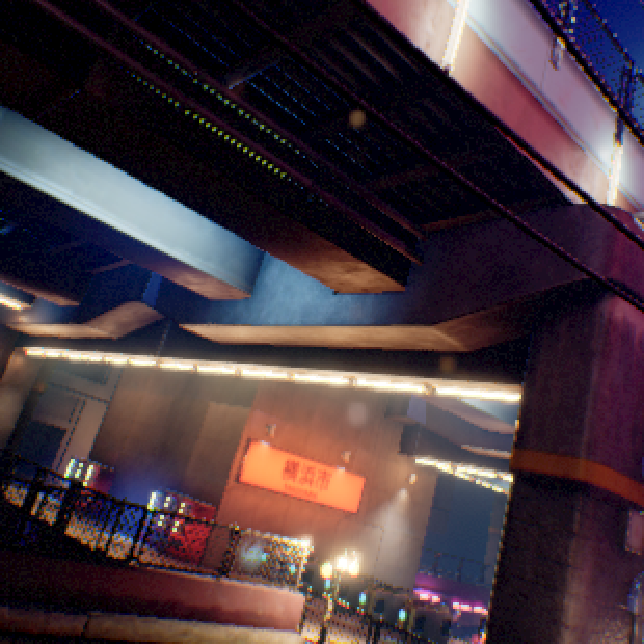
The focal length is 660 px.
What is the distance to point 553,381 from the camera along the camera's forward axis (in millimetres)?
10984

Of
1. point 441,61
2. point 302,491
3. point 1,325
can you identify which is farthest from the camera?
point 1,325

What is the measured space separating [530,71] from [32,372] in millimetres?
30695

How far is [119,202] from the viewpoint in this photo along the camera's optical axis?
15250mm

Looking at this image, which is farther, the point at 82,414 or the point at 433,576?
the point at 82,414

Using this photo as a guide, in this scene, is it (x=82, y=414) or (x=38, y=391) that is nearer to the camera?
(x=38, y=391)

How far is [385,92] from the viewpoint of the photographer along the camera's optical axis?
10.00m

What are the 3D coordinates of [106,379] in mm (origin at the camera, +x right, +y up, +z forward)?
(-15131, -3763, 49064)

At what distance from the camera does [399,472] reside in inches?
1286

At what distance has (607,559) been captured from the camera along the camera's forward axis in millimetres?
10397

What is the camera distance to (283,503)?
2814cm

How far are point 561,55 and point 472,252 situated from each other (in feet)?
12.8

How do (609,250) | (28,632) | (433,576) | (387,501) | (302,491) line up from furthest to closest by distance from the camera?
(433,576)
(387,501)
(302,491)
(28,632)
(609,250)

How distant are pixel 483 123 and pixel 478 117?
168mm

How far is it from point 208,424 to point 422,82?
71.5ft

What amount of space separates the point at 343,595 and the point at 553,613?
15.6 m

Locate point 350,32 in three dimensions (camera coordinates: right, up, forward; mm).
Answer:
(414, 4139, 9022)

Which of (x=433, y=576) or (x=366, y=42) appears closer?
(x=366, y=42)

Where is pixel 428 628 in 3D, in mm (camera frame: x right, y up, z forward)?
(3450, -9465, 22004)

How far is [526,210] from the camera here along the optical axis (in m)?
12.0

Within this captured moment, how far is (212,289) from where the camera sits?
59.9ft

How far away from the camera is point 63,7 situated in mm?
8957

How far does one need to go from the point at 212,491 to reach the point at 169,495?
72.9 inches
